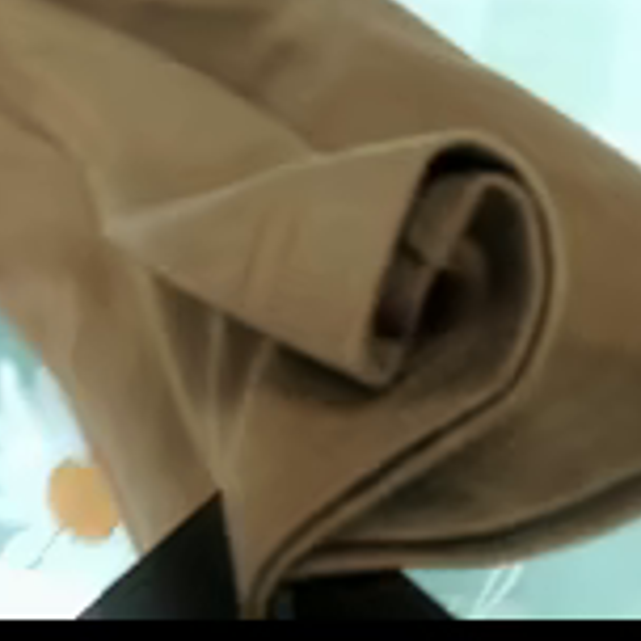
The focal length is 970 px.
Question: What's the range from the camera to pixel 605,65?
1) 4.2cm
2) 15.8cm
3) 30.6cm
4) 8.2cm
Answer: 3

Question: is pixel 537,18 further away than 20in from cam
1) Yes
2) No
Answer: 2

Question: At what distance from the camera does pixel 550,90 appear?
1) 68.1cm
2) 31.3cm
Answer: 2

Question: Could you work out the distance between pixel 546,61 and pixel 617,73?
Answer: 2.2cm.

